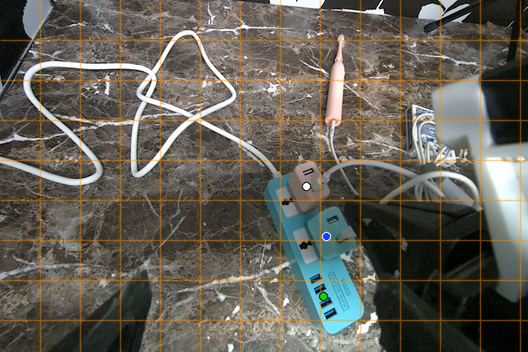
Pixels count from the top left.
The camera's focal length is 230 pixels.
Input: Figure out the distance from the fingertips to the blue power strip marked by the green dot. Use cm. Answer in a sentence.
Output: Right now, the blue power strip marked by the green dot is 17.6 centimeters from the gripper tips.
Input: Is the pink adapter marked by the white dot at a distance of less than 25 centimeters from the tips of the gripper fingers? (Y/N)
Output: Y
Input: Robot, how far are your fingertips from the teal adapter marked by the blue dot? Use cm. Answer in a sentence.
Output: The distance from the fingertips to the teal adapter marked by the blue dot is 14.4 centimeters.
